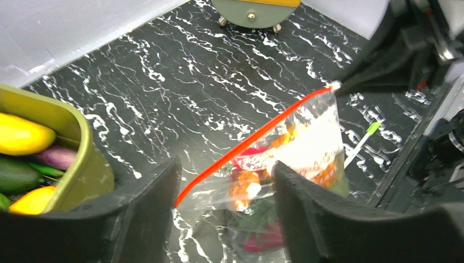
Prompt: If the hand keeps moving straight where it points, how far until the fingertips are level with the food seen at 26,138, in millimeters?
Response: 139 millimeters ahead.

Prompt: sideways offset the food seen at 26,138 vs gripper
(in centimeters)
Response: For the food seen at 26,138: 31 centimeters to the left.

